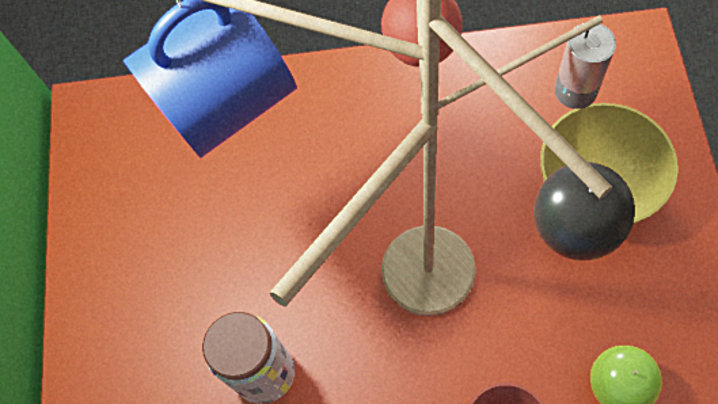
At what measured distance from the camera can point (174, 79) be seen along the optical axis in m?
0.55

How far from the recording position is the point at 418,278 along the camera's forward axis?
844 millimetres

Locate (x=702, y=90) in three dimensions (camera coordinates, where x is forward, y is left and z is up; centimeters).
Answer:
(196.4, -89.9, 29.4)

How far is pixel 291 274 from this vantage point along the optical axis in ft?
1.57

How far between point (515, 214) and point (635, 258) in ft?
0.48

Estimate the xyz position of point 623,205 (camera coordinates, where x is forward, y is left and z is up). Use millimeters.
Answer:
(405, -144, -2)

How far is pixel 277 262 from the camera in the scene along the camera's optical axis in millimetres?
880

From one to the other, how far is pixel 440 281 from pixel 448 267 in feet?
0.06

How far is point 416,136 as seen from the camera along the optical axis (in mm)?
544

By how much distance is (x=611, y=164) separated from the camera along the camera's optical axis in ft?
2.93

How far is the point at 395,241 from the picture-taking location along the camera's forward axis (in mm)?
864

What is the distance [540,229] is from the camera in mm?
424

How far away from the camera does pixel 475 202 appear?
89.1 cm

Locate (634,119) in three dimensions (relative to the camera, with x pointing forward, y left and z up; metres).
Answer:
(0.861, -0.316, 0.094)

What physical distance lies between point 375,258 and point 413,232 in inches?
2.08
